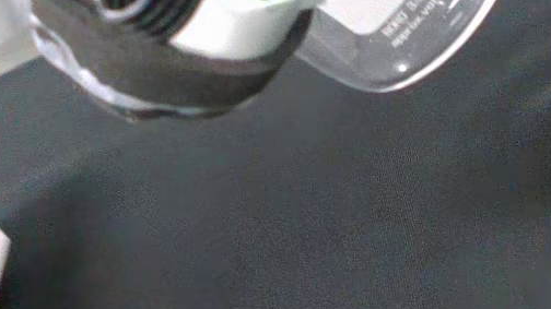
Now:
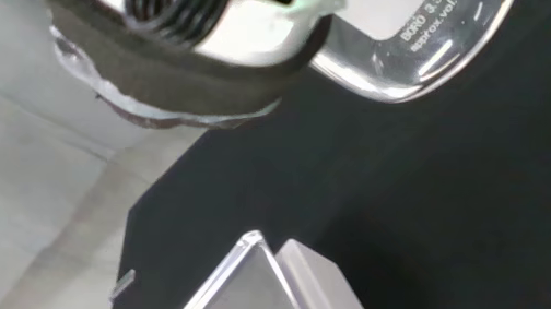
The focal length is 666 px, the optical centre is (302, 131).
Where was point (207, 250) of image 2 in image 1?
out of view
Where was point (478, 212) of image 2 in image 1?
[238, 207]
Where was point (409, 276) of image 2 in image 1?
[86, 284]
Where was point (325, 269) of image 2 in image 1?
out of view
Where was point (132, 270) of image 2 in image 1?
out of view
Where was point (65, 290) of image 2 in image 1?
out of view
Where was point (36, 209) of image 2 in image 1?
out of view
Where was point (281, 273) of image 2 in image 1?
out of view
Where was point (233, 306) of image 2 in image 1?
out of view
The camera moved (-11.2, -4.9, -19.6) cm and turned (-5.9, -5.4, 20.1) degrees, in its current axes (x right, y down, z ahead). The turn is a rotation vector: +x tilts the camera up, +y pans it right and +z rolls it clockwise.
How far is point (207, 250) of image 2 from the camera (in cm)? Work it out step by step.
Same point in image 1: out of view, so can't triangulate
Depth by eye ≈ 71.8 cm
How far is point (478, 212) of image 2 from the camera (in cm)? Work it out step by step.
Same point in image 1: (238, 207)
Lens distortion: small
Without the rotation = (238, 207) rotated by (5.9, 5.4, -20.1) degrees = (318, 146)
Parallax in x = 318 − 478 = -160 px
Pixels from centre = 318 − 302 = 16 px
Depth = (focal length × move right − pixels from centre × move ahead) ÷ parallax = (666 × (-11.2) − 16 × (-19.6)) ÷ (-160) = (-7459.2 − (-313.6)) ÷ (-160) = -7145.6 ÷ (-160) = 44.7 cm
